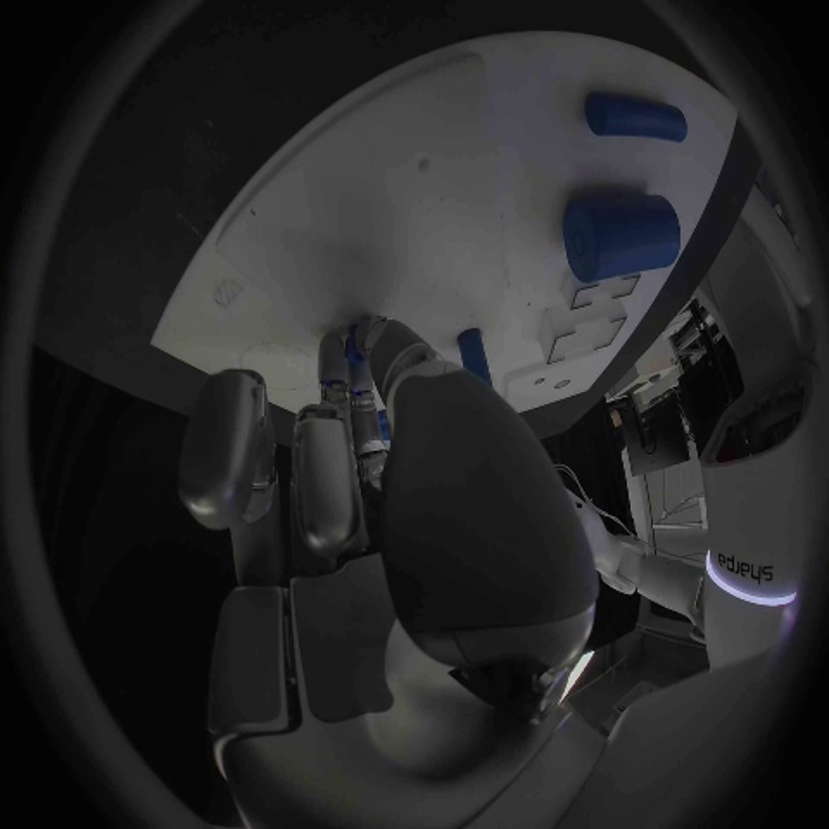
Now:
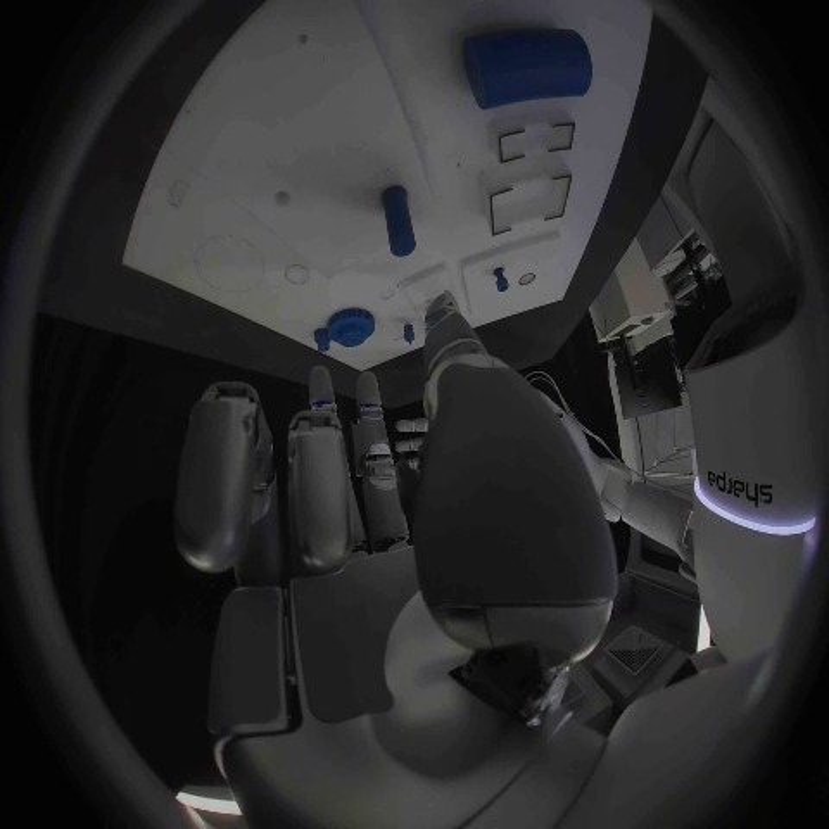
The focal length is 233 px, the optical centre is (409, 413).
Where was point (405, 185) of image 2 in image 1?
[482, 327]
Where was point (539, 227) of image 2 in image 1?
[582, 345]
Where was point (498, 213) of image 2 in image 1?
[557, 349]
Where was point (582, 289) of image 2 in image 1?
[606, 381]
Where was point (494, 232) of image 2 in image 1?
[549, 361]
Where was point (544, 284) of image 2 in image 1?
[575, 384]
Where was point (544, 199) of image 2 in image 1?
[598, 334]
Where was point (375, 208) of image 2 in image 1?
[448, 343]
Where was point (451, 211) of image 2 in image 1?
[511, 339]
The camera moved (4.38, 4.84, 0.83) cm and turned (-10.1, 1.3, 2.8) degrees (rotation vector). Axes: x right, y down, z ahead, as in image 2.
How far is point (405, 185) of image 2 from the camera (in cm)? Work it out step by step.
Same point in image 1: (482, 327)
Lens distortion: too large to triangulate
Depth ≈ 12.4 cm
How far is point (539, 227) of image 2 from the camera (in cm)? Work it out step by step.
Same point in image 1: (582, 345)
Lens distortion: too large to triangulate
Depth ≈ 18.1 cm
